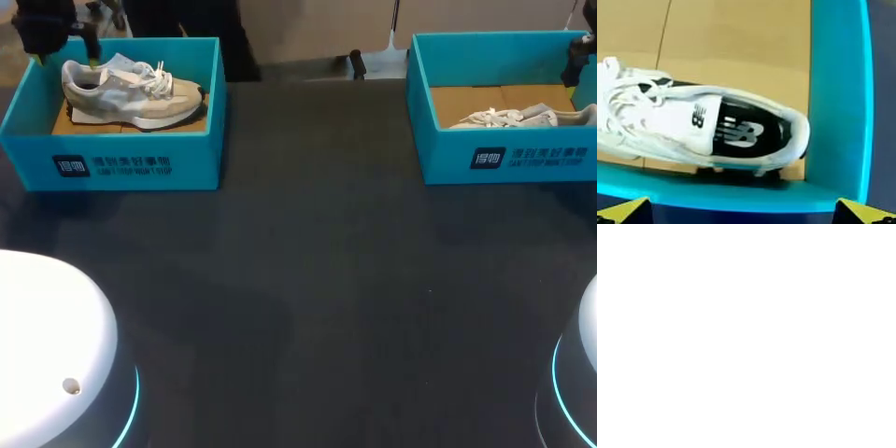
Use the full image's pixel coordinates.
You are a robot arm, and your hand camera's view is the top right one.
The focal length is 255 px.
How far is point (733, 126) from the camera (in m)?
0.273
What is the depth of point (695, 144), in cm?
21.1
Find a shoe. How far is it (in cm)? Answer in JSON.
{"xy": [680, 122], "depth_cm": 21.7}
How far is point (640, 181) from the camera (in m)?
0.207
